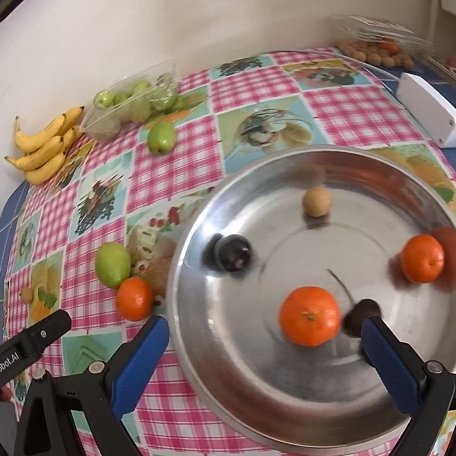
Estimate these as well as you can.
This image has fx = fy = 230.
Question: To move the orange @ 310,317 off the picture by the shortest route, should it be slid left or right? Format: JSON
Answer: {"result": "right"}

Question: If you were moving the steel plate @ 307,401 instead, would you move it left or right, as the camera sees it, to put it dead centre? Format: JSON
Answer: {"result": "left"}

Question: To slide the steel plate @ 307,401 away from the centre of the photo, which side of it should I push, right or left? Format: JSON
Answer: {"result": "left"}

